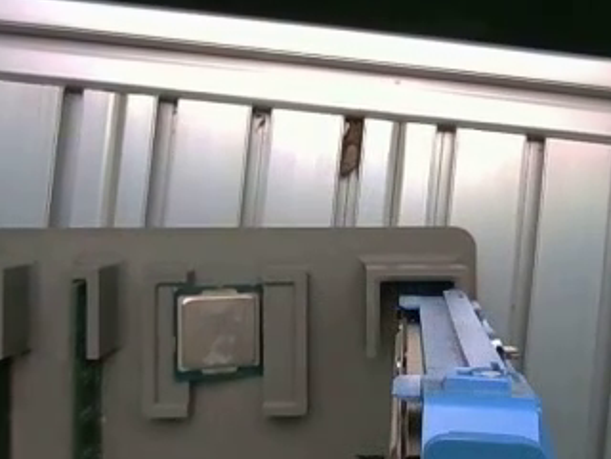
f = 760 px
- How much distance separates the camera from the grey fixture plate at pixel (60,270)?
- 32.5 cm
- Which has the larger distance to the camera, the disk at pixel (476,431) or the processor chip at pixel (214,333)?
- The processor chip
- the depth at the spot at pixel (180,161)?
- 33.1 cm
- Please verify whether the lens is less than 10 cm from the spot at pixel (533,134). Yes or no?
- No
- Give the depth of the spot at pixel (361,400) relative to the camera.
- 31.7 cm
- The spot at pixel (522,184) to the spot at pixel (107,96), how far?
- 18.1 cm
